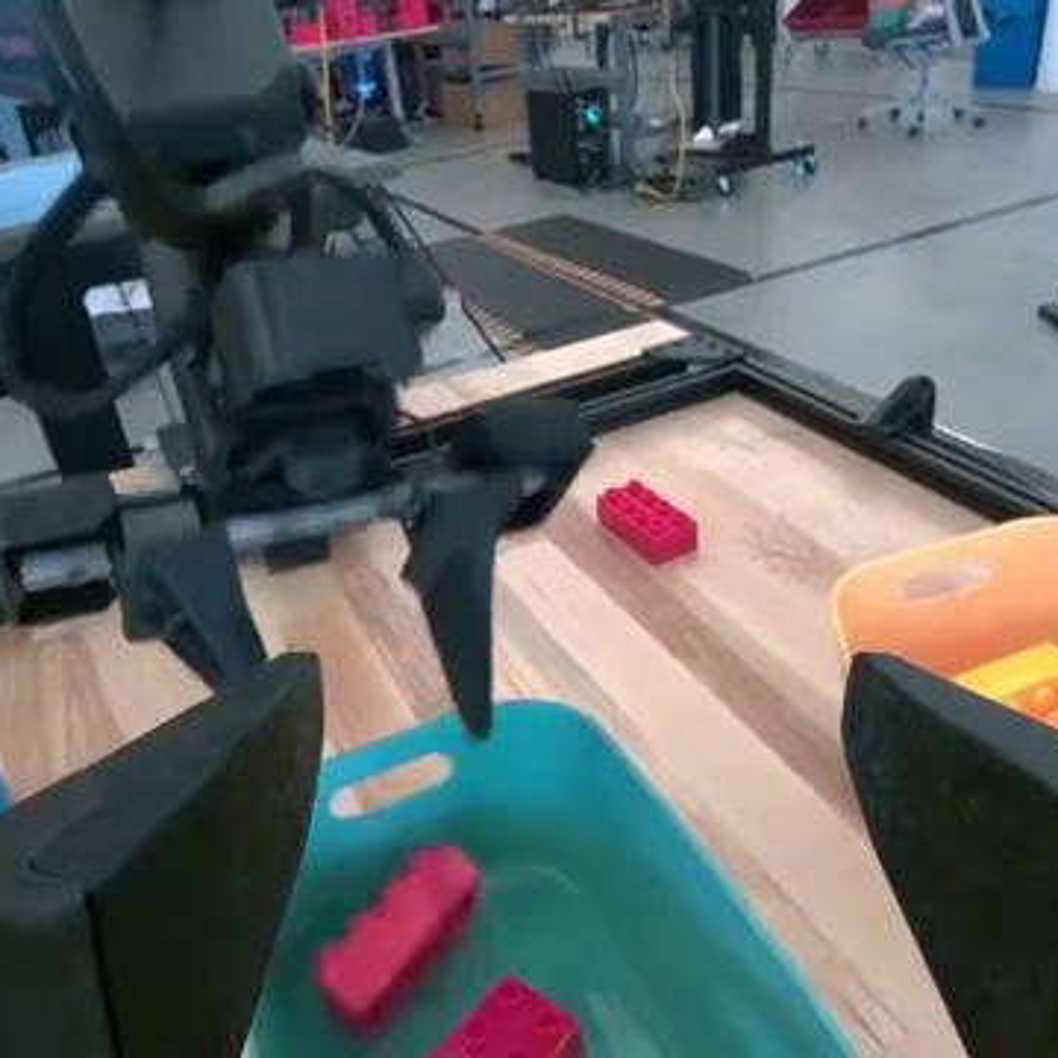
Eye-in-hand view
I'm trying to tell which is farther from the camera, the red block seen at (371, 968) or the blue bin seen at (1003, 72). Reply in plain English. That's the blue bin.
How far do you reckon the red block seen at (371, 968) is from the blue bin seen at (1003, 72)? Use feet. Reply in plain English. About 21 feet apart.
